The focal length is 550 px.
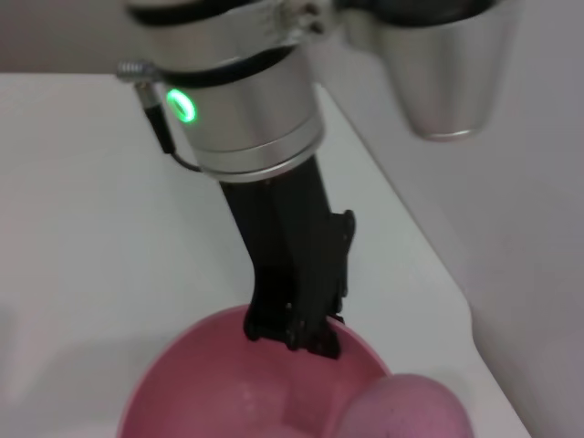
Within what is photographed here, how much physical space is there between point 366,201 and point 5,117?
1.194 feet

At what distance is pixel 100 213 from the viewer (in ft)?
1.571

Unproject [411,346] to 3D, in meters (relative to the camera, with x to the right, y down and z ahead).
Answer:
(0.095, 0.105, 0.462)

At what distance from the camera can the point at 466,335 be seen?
48.8 cm

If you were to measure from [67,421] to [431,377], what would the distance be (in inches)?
10.61

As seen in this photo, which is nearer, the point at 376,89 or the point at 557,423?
the point at 557,423

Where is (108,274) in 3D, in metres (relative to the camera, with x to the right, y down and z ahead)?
(-0.150, 0.043, 0.439)

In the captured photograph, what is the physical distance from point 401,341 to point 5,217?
13.36 inches

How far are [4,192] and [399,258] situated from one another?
355mm

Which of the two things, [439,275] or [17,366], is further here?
[439,275]

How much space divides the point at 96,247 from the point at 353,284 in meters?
0.220

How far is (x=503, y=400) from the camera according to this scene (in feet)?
1.477

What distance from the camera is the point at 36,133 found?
1.739ft

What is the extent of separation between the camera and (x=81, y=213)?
1.554 feet

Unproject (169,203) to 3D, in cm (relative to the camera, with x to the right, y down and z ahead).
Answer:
(-11.8, -1.5, 50.6)

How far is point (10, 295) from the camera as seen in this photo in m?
0.405

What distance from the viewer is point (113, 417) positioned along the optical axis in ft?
1.194

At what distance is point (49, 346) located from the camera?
38.6 centimetres

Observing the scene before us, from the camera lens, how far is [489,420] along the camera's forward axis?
17.08 inches

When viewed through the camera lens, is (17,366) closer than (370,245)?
Yes

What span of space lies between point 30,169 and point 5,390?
214 millimetres
